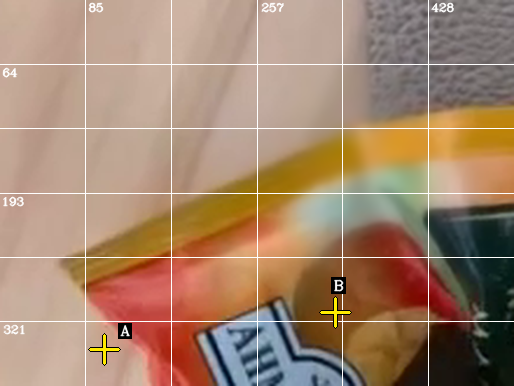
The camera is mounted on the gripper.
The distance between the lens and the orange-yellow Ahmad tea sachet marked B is 98 mm.
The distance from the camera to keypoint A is 110 mm.
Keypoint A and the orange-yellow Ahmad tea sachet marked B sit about 34 mm from each other.
